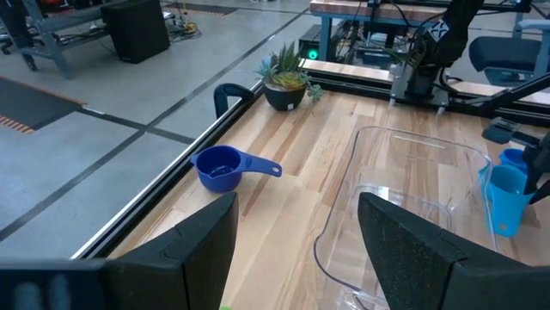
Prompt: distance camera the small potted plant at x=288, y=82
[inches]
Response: 23.9 in.

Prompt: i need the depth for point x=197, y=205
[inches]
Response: 17.2 in.

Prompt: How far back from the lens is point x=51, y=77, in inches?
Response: 118.5 in.

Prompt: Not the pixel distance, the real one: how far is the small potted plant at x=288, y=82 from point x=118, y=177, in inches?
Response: 62.8 in.

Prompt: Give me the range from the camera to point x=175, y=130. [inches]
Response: 86.3 in.

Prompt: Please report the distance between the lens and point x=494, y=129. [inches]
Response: 15.4 in.

